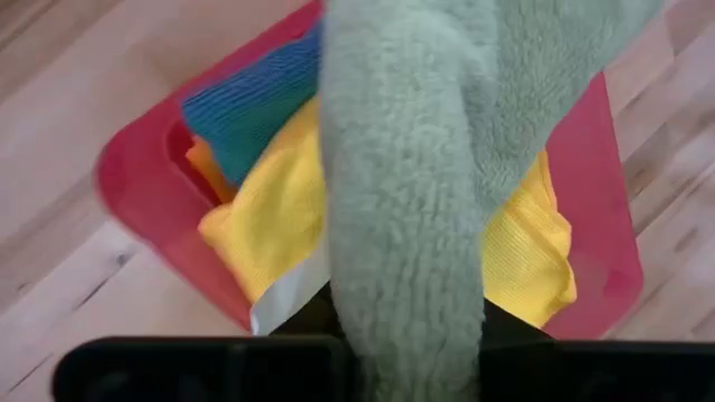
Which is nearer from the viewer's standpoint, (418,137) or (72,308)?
(418,137)

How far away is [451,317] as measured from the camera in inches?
2.49

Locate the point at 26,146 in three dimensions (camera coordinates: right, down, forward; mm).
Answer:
(-145, -25, 155)

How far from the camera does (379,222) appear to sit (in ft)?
0.219

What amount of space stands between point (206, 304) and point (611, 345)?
0.212 meters

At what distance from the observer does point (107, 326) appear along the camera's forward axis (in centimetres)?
19.3

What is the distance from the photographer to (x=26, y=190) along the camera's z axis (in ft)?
0.524

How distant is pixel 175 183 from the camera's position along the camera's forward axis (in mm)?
180

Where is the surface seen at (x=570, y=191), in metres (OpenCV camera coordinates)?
(0.173, -0.011, 0.297)

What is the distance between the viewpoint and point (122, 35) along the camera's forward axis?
15.6 centimetres

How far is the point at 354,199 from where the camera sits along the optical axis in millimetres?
69

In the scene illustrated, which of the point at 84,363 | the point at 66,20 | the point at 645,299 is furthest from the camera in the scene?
the point at 645,299

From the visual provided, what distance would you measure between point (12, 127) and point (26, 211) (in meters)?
0.038

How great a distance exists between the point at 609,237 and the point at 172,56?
1.242 ft

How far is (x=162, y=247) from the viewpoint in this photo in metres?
0.188

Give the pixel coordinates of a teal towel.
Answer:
[240, 106]

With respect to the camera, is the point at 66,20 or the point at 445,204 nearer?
the point at 445,204

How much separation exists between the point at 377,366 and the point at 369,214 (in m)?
0.027
